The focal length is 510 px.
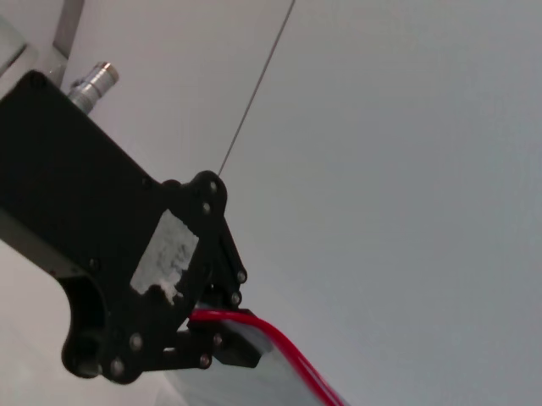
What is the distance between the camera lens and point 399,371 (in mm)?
475

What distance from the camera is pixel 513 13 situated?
41.3 cm

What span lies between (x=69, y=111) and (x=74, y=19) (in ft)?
2.989

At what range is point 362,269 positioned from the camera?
0.508 m

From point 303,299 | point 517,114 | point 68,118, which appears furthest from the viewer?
point 303,299

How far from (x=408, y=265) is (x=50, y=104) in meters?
0.375

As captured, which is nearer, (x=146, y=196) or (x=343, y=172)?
(x=146, y=196)

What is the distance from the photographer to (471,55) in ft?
1.440

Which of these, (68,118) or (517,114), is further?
(517,114)

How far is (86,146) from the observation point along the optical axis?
0.554 feet

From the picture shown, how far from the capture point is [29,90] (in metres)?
0.155

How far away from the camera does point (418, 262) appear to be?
1.519 feet

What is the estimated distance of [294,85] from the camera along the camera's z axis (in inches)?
23.02

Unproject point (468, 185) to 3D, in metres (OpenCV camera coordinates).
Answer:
(0.161, -0.016, 0.433)

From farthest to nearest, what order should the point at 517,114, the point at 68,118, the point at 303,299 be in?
1. the point at 303,299
2. the point at 517,114
3. the point at 68,118

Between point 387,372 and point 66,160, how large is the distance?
0.403m

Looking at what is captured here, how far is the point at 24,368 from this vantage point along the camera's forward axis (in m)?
0.483

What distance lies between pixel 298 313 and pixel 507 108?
0.300 metres

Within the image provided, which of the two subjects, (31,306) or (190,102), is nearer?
(31,306)

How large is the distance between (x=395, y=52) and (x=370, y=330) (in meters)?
0.268

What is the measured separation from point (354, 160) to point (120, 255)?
1.217ft

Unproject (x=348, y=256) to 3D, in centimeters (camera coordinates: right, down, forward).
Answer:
(7.3, 5.4, 52.2)

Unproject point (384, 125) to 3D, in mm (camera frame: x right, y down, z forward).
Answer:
(104, -76, 496)
